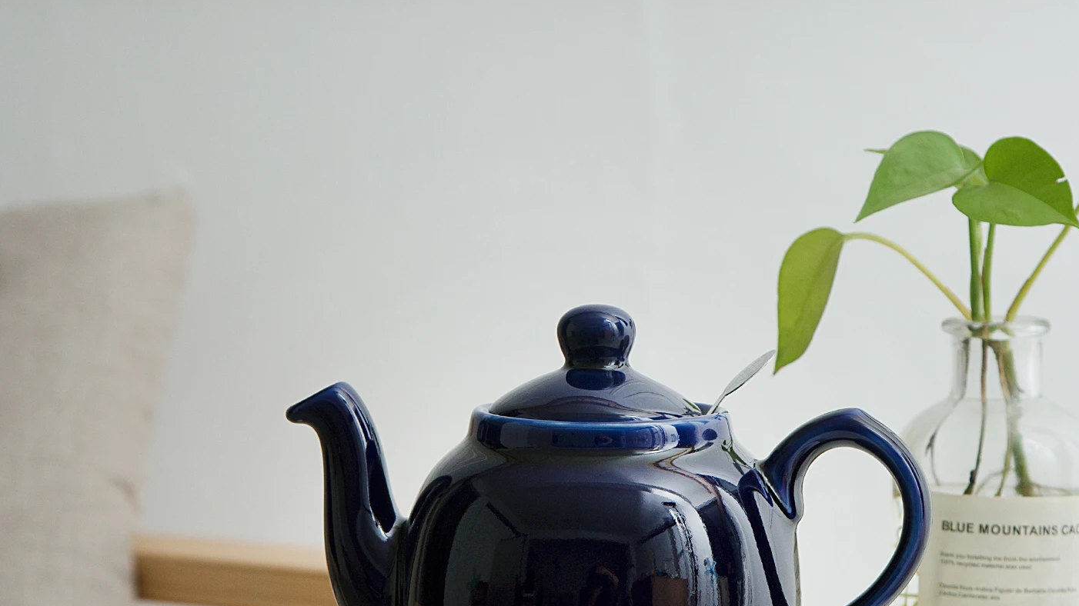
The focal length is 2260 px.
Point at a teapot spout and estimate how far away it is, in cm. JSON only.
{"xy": [359, 517], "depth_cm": 88.4}
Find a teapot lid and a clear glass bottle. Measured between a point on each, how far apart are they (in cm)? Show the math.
Teapot lid: pixel (594, 376), depth ≈ 87.0 cm
Clear glass bottle: pixel (1001, 542), depth ≈ 100.8 cm
Gap across the image ≈ 19.2 cm
Depth gap = 100.8 - 87.0 = 13.8 cm
Straight-line distance = √(gap across the image² + depth gap²) = √(19.2² + 13.8²) = 23.6 cm
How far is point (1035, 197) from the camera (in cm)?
95.4
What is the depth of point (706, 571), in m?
0.829
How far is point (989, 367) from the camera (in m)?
1.077
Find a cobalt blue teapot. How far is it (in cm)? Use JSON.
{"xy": [592, 561], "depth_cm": 81.8}
